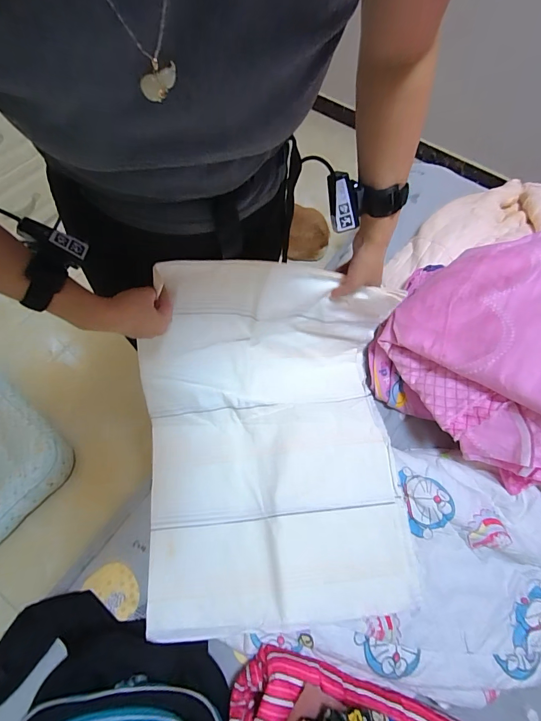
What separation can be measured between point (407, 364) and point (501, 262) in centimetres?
22.9

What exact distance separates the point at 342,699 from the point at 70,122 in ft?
2.30

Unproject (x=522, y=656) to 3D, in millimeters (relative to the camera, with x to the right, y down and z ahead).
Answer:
(377, 444, 530)

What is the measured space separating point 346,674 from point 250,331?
0.55m

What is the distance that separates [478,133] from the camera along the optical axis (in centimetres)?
218.1

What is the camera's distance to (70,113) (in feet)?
0.73

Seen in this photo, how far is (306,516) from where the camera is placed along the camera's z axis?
0.58m

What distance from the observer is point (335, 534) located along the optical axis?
1.860ft

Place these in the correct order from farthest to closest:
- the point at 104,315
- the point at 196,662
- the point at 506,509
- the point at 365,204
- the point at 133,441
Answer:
the point at 133,441
the point at 506,509
the point at 196,662
the point at 365,204
the point at 104,315

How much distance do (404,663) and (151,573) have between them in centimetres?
40.1

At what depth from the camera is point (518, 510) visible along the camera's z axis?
58.5cm

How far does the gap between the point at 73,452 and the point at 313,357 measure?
0.87 meters

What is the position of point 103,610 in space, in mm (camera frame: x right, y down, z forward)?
(-263, 395, 556)

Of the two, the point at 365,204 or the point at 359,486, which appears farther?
the point at 359,486

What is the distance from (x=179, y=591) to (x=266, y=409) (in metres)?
0.32

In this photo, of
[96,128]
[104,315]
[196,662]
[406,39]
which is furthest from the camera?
[196,662]

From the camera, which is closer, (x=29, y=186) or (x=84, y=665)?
(x=84, y=665)

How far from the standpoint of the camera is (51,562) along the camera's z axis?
98.1 cm

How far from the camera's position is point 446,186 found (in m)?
1.22

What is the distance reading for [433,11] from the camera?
0.996 ft

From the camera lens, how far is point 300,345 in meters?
0.70

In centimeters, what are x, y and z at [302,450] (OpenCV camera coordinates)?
(5.6, 15.9, 63.1)
